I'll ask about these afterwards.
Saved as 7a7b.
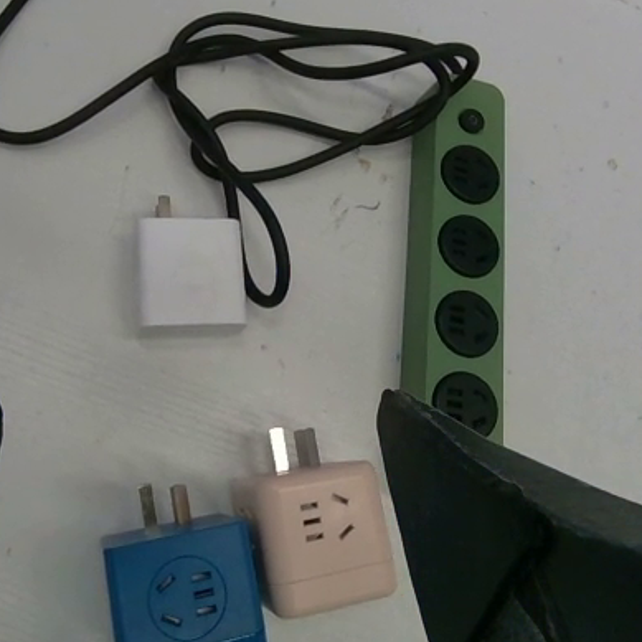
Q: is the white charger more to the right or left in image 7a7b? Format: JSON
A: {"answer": "left"}
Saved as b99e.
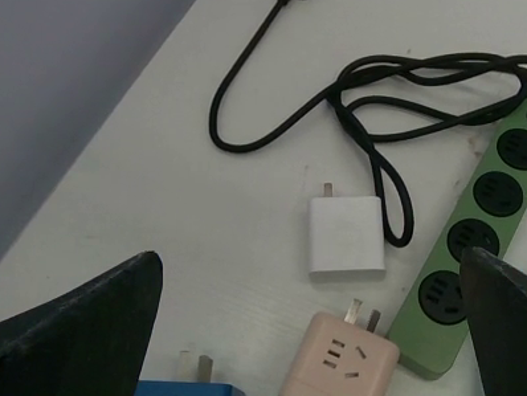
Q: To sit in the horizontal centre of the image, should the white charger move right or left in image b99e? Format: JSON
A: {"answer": "left"}
